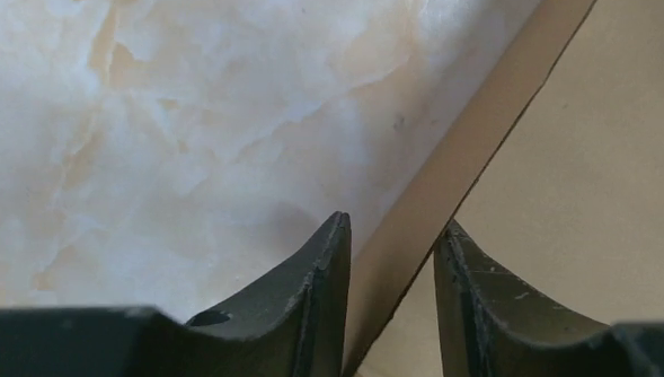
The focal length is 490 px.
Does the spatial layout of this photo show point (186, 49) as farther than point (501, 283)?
Yes

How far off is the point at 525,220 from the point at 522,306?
0.109 m

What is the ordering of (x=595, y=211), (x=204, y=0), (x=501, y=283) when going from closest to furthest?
(x=501, y=283)
(x=204, y=0)
(x=595, y=211)

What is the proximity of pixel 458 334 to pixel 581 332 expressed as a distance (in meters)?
0.036

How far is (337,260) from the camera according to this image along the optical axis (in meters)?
0.116

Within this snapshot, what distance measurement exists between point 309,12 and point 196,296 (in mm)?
103

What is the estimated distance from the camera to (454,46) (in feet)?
0.544

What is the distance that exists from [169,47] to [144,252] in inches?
2.66

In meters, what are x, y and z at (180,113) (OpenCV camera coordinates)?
(-0.048, -0.024, 0.164)

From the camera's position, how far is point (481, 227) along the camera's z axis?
176 millimetres

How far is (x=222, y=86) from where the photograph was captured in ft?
0.534

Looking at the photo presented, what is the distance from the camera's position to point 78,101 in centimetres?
16.1

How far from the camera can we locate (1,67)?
0.157 metres

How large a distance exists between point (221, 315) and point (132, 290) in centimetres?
10.8

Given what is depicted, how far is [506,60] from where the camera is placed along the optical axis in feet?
0.550

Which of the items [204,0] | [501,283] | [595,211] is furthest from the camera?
[595,211]

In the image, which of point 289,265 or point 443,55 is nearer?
point 289,265

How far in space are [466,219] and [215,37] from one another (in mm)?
106

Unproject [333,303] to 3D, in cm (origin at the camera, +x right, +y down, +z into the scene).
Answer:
(0.1, 2.5, 11.1)

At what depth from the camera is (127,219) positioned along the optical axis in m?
0.169

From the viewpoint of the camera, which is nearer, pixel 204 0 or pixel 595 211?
pixel 204 0

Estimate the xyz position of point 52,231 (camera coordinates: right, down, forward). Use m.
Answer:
(-0.089, 0.014, 0.168)

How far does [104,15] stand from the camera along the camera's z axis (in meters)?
0.156
